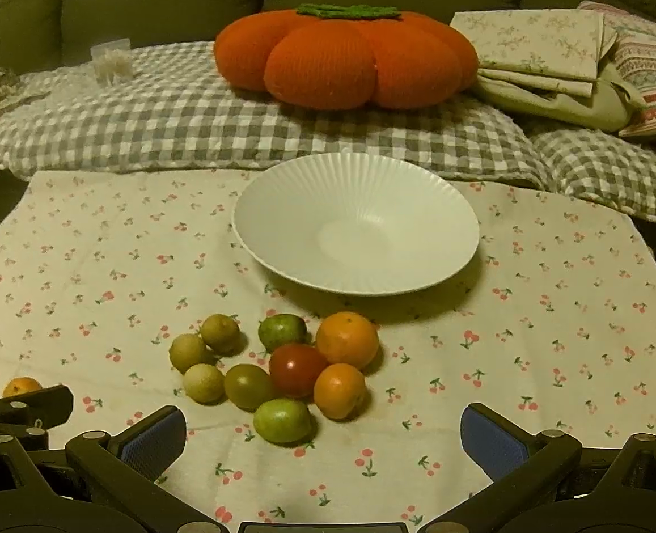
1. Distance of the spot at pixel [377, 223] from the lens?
40.4 cm, roughly.
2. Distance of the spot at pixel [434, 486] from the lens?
21.6 cm, roughly.
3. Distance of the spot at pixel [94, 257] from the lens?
36.9 cm, roughly.
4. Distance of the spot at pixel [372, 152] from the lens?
46.8 cm, roughly.
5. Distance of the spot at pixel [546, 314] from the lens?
32.3 cm, roughly.
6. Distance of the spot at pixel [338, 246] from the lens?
37.9 cm, roughly.
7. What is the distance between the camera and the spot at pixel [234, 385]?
I'd estimate 25.1 cm.
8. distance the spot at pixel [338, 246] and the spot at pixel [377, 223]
I'd say 5.1 cm.
